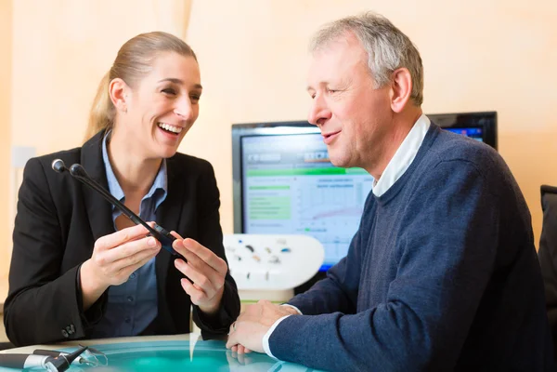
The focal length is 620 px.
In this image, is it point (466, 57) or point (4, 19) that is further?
point (4, 19)

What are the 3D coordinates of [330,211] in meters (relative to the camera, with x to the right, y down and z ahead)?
(0.19, 0.10, 2.31)

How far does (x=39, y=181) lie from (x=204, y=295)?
1.62ft

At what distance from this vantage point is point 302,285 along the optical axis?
90.1 inches

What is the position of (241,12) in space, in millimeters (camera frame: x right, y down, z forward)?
(-154, -728, 2588)

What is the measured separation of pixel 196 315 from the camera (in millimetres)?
1327

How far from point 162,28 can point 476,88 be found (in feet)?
4.37

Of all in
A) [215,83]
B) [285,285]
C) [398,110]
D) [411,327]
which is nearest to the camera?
[411,327]

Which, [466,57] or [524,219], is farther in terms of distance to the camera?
[466,57]

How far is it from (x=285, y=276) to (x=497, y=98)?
1.01 metres

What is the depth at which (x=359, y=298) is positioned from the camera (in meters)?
1.32

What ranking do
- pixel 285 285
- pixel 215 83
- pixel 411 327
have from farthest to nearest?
pixel 215 83 > pixel 285 285 > pixel 411 327

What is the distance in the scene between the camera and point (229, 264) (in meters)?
2.16

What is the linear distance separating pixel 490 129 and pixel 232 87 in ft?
3.52

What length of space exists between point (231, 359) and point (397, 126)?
568 millimetres

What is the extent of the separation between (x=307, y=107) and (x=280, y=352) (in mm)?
1583

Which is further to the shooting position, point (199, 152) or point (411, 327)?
point (199, 152)

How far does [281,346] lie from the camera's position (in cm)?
105

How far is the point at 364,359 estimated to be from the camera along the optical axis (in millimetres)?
952

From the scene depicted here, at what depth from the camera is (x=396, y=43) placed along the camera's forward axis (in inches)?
48.5

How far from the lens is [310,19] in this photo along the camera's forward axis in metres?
2.50

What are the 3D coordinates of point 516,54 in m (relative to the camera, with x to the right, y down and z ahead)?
(0.86, -0.47, 2.22)

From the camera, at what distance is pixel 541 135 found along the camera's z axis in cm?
221
